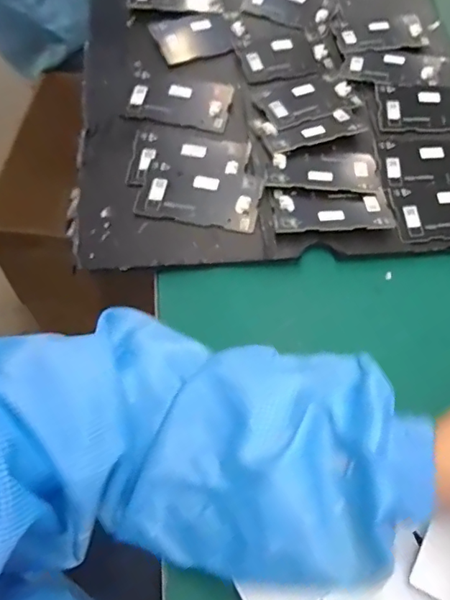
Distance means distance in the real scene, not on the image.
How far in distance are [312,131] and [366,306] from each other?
7.25 inches

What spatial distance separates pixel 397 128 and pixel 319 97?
84 mm

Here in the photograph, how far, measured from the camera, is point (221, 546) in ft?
0.860

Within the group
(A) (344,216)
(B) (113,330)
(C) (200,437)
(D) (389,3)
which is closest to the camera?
(C) (200,437)

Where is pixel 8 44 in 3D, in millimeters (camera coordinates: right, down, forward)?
(-361, -429, 951)

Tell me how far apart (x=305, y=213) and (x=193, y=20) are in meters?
0.287

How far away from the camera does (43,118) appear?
0.851 metres

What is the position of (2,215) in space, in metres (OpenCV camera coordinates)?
(-0.309, -0.115, 0.764)

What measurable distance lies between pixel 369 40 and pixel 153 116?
0.836 ft

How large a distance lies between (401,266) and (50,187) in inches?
22.14

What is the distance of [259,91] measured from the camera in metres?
0.523

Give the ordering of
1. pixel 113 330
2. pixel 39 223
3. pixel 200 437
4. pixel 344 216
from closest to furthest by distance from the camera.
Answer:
pixel 200 437
pixel 113 330
pixel 344 216
pixel 39 223

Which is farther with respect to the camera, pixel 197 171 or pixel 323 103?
pixel 323 103

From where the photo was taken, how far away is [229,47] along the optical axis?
1.855ft

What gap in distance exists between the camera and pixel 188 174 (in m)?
0.452

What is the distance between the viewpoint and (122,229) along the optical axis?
43.1 centimetres

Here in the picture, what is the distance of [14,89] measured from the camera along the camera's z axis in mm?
1527

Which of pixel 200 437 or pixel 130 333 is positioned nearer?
pixel 200 437

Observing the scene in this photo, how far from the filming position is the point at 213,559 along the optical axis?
26.7 centimetres

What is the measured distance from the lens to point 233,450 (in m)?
0.259

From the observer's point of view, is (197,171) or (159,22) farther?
(159,22)

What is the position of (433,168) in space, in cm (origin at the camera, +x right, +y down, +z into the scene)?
(19.1, -12.0, 45.7)

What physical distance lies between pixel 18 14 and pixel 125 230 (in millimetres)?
633
